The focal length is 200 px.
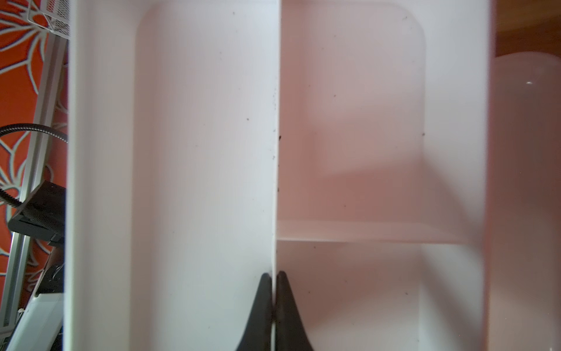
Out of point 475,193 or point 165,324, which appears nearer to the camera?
point 475,193

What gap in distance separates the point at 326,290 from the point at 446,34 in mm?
136

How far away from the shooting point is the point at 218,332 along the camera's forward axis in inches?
4.68

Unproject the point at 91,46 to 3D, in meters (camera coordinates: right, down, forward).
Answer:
(-0.074, -0.047, 0.079)

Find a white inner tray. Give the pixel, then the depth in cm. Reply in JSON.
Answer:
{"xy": [197, 152], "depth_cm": 9.5}

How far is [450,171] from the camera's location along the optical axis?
8.9cm

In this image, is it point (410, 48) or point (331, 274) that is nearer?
point (410, 48)

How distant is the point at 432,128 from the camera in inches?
3.61

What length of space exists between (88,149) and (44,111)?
0.643 m

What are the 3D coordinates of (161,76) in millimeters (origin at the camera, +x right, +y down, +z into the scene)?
(-53, -41, 92)

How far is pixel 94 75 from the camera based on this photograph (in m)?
0.081

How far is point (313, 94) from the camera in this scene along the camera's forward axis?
9.6 centimetres

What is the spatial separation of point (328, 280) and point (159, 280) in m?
0.093

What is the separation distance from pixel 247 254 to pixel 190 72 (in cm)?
8.9

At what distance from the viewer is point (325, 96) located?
9.6 cm

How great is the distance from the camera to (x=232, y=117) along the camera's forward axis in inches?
3.79

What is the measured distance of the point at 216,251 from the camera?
4.01 inches

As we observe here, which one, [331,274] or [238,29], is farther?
[331,274]
